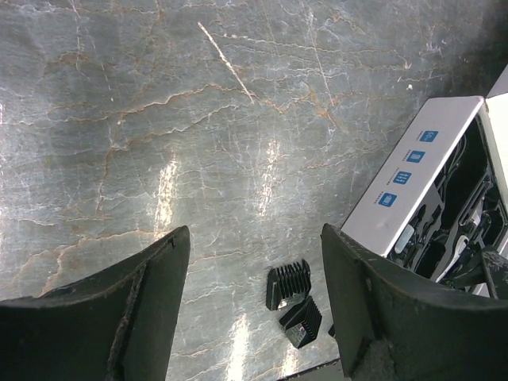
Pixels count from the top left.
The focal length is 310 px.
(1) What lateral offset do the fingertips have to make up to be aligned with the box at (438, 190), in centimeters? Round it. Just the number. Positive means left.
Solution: -21
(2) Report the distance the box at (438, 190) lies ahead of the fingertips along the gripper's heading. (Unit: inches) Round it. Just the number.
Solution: 6
